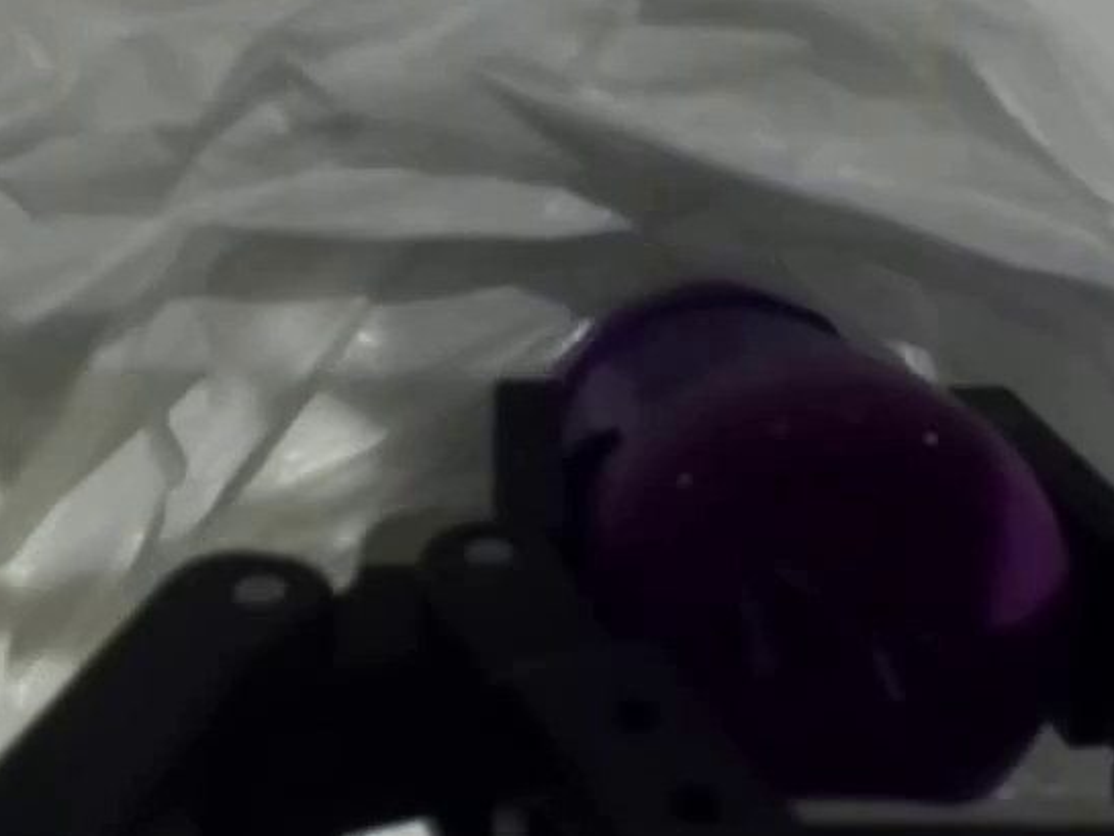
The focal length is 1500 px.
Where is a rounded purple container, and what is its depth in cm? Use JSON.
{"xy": [820, 546], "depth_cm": 13.1}
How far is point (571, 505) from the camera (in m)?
0.140
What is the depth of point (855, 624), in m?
0.131
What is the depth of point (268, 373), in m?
0.173
